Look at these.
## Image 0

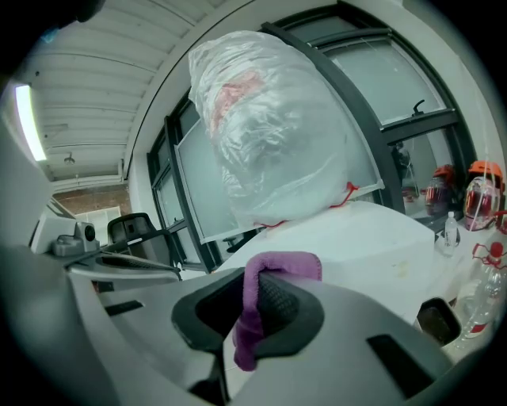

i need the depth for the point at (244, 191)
Approx. 17 cm.

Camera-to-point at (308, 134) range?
Approx. 12 cm.

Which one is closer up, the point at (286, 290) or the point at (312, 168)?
The point at (286, 290).

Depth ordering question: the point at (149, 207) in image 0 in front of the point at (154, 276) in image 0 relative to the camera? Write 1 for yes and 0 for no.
0

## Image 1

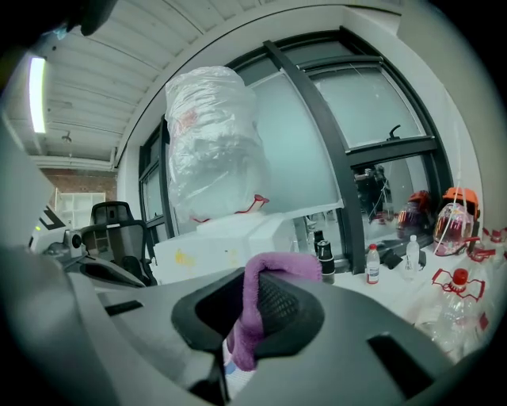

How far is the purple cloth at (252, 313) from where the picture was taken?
Approx. 9 cm.

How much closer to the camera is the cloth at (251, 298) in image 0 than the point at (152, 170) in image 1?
137 cm.

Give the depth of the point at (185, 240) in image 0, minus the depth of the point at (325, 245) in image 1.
112 cm.

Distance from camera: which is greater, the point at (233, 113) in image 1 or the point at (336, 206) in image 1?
The point at (336, 206) in image 1.

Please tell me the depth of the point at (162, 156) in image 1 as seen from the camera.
Approx. 126 cm.

